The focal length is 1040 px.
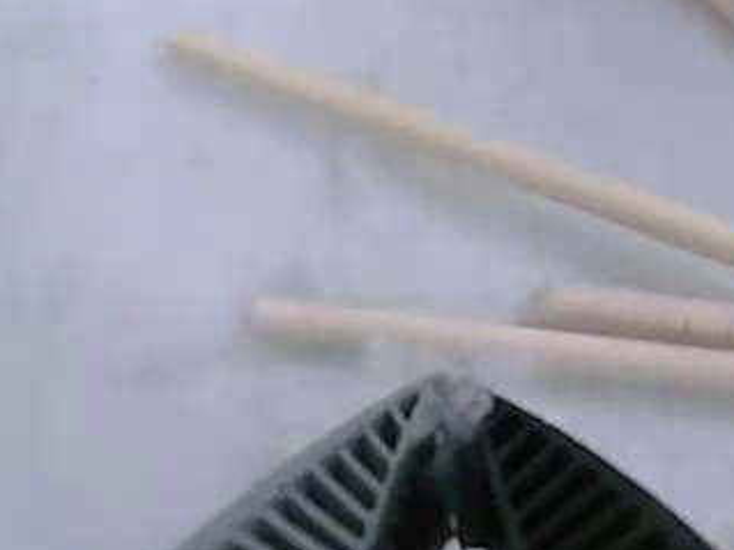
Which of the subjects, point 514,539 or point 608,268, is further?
point 608,268

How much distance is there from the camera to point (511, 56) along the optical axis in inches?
5.94

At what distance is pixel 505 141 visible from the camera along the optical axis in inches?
5.83

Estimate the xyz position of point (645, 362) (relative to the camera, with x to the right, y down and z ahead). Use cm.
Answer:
(3.7, 1.2, 13.7)

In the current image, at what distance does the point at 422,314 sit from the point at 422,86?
0.111ft

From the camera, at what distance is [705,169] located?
143mm

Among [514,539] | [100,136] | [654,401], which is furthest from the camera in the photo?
[100,136]

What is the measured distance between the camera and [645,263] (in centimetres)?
14.2

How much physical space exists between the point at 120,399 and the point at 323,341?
0.092 ft

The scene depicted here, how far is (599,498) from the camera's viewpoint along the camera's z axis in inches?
4.10

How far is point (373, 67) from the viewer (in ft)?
0.502

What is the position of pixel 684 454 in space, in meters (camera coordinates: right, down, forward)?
(0.041, 0.023, 0.133)

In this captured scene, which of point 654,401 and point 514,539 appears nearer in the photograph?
point 514,539

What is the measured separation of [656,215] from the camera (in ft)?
0.466

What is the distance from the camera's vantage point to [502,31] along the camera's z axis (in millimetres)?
152

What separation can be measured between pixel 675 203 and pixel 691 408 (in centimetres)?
2.9

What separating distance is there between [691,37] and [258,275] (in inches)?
2.82

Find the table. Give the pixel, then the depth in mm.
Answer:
(5, 10), 163 mm
